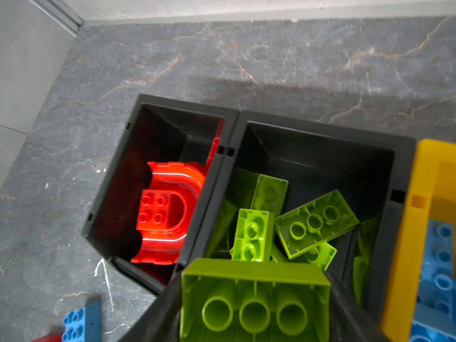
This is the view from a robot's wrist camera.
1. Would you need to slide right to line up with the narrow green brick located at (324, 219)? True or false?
true
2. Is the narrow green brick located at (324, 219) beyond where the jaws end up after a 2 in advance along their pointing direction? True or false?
true
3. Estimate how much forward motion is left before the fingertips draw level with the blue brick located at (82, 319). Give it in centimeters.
7.0 cm from the fingertips.
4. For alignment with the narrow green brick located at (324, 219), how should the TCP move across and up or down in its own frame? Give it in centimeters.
Move the gripper 6.1 cm to the right and 2.1 cm down.
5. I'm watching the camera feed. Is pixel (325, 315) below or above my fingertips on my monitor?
In the image, pixel (325, 315) is below the fingertips.
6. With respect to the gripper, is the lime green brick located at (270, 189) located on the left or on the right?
Right, I think.
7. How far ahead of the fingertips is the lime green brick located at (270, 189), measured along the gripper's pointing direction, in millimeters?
104 mm from the fingertips.
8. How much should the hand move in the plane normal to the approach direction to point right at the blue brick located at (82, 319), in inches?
To center the blue brick located at (82, 319) on the tool axis, the gripper moves 8.1 in to the left and 6.5 in down.
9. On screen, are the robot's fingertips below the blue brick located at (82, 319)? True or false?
False.
